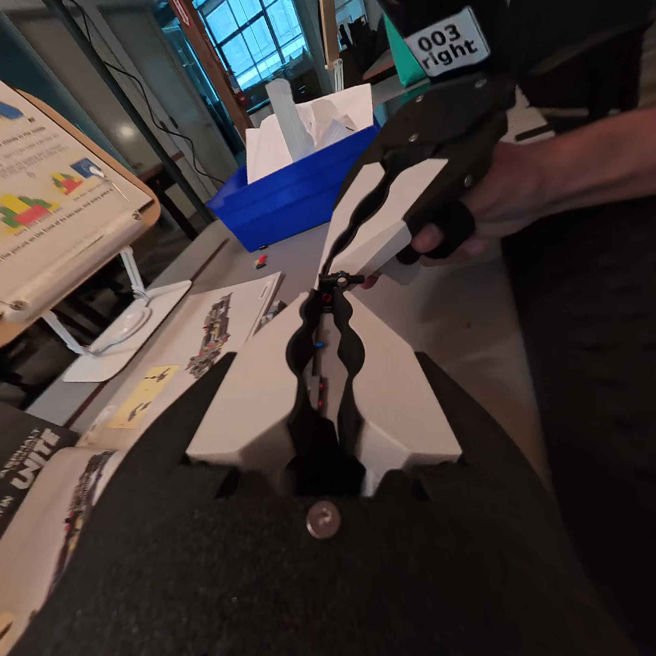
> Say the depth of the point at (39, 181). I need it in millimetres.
It's 364 millimetres away.
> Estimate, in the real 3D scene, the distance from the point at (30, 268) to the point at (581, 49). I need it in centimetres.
It's about 108.2 centimetres.
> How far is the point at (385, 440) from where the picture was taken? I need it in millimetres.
Looks like 67 millimetres.
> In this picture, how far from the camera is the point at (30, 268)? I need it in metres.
It's about 0.330 metres away.
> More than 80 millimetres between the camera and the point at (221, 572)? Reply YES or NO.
NO
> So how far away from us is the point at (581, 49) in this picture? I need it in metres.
That's 0.595 metres.
